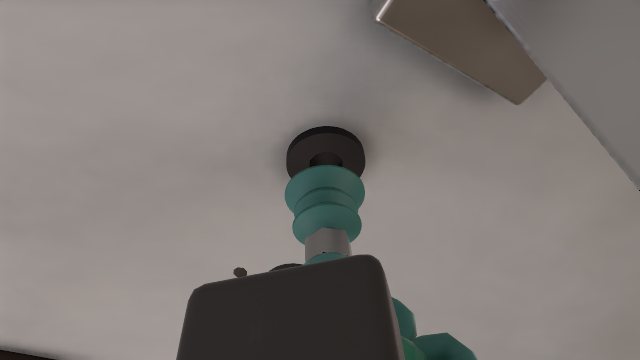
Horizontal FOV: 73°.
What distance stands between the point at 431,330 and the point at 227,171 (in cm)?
15.9

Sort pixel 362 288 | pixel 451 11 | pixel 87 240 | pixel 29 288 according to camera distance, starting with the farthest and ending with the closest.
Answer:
pixel 29 288, pixel 87 240, pixel 451 11, pixel 362 288

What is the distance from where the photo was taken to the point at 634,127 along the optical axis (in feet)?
0.20

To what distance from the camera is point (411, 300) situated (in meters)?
0.23

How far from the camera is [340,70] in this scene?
133 mm

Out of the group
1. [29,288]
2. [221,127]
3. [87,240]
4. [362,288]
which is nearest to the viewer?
[362,288]

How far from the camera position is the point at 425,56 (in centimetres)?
13.1

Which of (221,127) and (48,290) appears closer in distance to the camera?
(221,127)

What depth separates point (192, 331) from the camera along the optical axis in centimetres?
6.4

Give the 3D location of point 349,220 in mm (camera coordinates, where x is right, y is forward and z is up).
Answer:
(8, 122, -11)

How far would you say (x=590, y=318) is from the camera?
0.809 feet

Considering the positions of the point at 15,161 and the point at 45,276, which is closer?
the point at 15,161

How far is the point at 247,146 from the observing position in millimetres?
152

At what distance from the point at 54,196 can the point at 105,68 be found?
0.06m

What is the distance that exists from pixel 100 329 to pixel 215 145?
147mm

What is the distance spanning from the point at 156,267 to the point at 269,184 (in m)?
0.07

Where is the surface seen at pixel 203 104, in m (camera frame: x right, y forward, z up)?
(-0.037, 0.140, 0.024)

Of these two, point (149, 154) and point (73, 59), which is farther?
point (149, 154)

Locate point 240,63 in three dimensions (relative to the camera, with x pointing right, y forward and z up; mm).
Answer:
(-24, 131, 35)

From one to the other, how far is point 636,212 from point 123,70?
8.11 inches

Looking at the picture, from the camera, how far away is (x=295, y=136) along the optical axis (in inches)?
5.91

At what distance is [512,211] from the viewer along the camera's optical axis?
181mm

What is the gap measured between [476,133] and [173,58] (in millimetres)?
103
